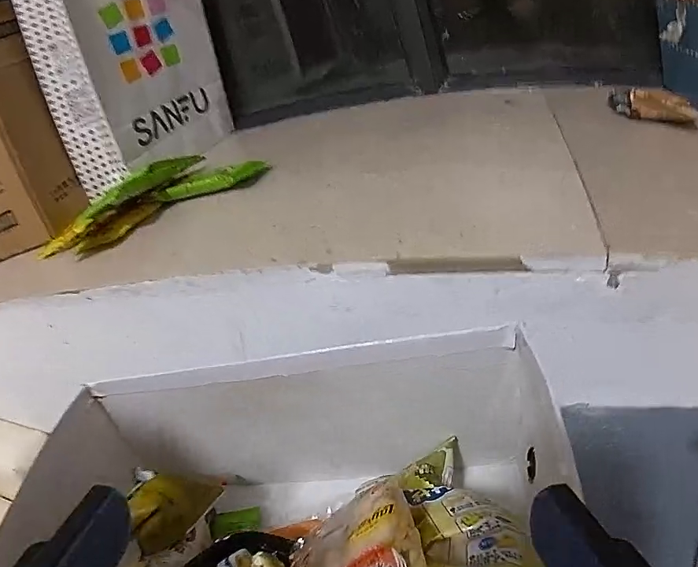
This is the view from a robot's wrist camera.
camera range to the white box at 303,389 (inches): 10.9
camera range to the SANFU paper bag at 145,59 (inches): 26.2
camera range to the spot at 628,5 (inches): 22.9
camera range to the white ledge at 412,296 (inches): 12.5
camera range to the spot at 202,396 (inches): 11.3
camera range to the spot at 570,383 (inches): 12.5
